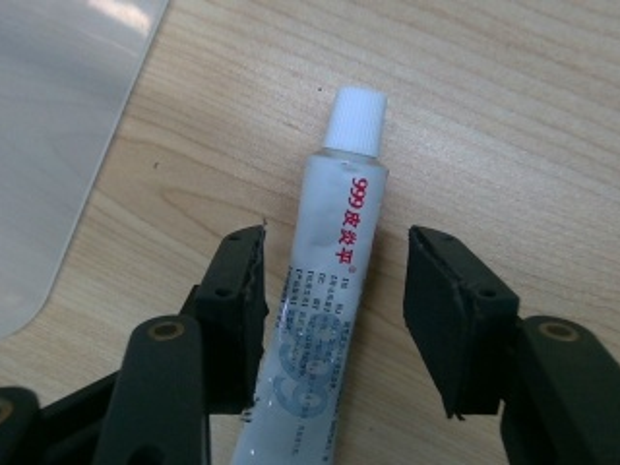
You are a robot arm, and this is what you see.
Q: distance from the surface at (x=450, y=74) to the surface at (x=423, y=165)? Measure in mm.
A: ~27 millimeters.
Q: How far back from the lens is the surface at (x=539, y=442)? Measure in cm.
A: ~6.2 centimeters.
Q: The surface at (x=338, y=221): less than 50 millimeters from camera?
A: No.
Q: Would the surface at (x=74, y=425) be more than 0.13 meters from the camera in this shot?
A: No.
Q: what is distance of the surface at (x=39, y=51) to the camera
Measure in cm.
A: ~12.6 centimeters.
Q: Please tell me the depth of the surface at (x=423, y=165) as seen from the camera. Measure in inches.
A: ~4.9 inches.
